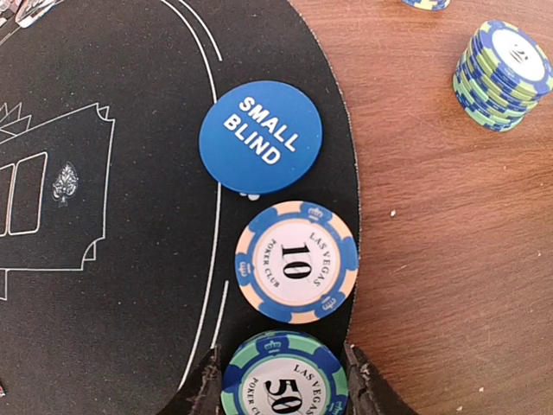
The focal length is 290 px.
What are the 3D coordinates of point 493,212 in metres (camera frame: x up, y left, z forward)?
(-0.003, -0.089, 0.100)

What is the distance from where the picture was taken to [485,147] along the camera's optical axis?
0.11m

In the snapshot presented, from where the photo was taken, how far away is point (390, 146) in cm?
11.1

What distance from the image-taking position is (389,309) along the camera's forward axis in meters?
0.10

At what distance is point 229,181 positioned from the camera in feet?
0.35

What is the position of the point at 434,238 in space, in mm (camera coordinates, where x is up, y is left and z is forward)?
(-13, -59, 101)

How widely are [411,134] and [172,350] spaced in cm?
12.9

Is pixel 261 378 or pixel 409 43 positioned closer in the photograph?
pixel 261 378

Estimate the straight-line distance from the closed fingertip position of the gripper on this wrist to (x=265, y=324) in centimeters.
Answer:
1.5

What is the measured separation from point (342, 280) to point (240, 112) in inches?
2.92

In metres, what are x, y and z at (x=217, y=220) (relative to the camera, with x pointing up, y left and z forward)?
(-0.006, 0.024, 0.108)

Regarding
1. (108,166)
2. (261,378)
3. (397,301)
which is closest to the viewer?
(261,378)

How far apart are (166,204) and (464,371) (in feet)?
0.46

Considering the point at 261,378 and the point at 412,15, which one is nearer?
the point at 261,378

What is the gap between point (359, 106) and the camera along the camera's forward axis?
0.12 meters

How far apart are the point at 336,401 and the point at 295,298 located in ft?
0.12

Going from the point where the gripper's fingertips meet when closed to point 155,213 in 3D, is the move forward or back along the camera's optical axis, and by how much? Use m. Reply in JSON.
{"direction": "forward", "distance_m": 0.019}

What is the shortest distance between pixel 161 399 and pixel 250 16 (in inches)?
7.23

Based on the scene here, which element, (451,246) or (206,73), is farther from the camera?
(206,73)

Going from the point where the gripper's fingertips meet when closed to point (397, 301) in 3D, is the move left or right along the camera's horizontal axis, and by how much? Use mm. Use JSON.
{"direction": "right", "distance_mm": 41}

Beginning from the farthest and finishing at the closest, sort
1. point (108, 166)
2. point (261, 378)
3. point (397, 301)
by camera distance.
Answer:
point (108, 166) > point (397, 301) > point (261, 378)

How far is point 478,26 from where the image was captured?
0.396 ft

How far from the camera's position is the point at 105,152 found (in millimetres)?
121

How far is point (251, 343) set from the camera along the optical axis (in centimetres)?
8.1

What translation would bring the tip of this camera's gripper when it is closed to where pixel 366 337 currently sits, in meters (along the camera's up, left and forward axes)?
(0.006, -0.030, 0.004)

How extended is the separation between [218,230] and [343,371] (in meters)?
0.07

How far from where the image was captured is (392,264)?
101 millimetres
